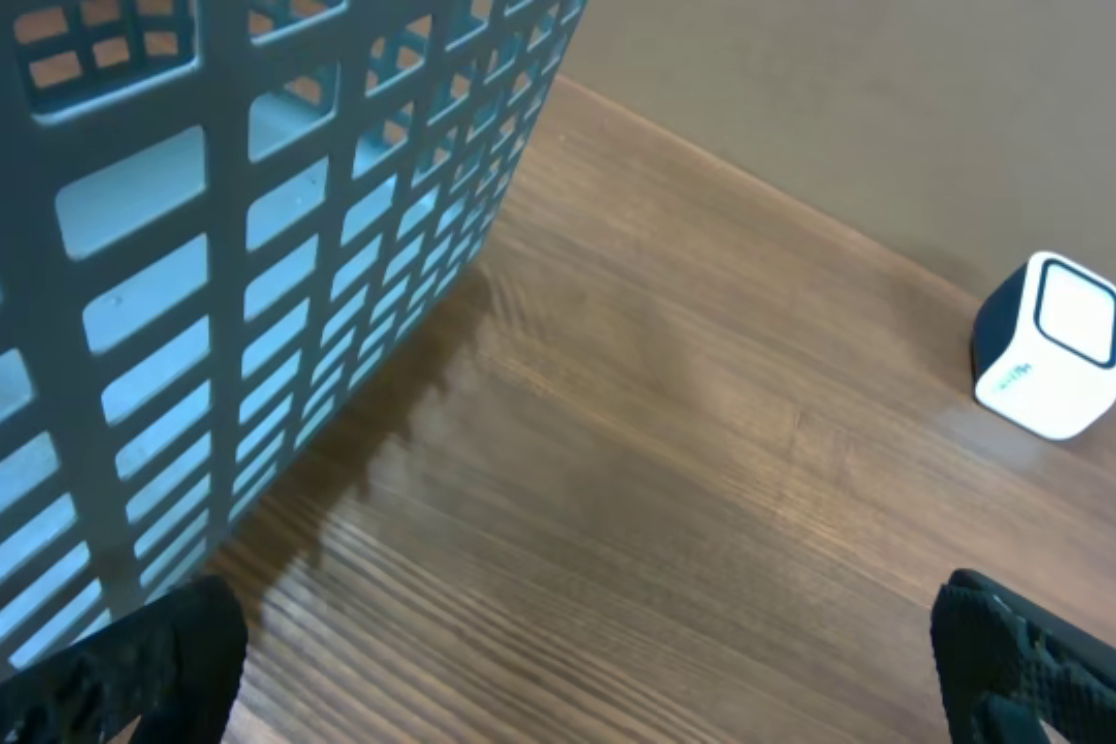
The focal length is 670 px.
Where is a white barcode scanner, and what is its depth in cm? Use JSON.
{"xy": [1050, 344], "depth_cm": 49.2}
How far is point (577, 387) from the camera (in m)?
0.395
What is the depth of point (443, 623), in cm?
28.4
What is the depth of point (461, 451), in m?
0.340
